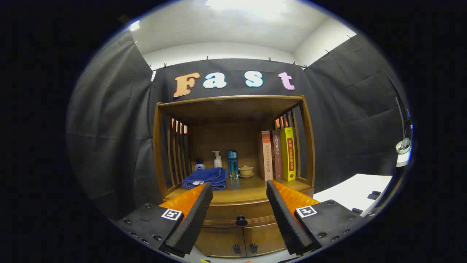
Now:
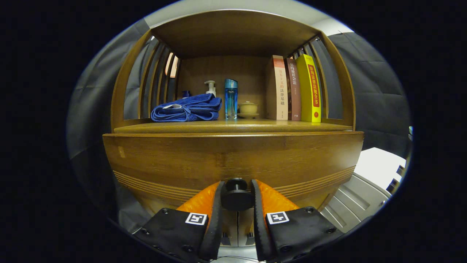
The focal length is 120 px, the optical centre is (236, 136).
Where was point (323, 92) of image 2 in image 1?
[297, 159]
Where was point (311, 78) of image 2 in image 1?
[288, 150]
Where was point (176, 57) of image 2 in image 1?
[184, 125]
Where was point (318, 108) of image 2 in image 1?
[293, 171]
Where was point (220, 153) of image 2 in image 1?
[233, 213]
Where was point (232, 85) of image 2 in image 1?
[233, 156]
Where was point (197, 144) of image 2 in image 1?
[223, 210]
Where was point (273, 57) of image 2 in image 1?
[262, 133]
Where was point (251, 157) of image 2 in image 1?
[246, 213]
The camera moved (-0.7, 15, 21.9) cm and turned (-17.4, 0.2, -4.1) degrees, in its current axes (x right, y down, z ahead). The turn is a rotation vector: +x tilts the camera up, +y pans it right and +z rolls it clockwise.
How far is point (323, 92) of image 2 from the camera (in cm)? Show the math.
Same point in image 1: (297, 159)
Lens distortion: too large to triangulate
Depth ≈ 28.0 cm
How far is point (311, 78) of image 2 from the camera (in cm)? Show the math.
Same point in image 1: (288, 150)
Lens distortion: too large to triangulate
Depth ≈ 28.5 cm
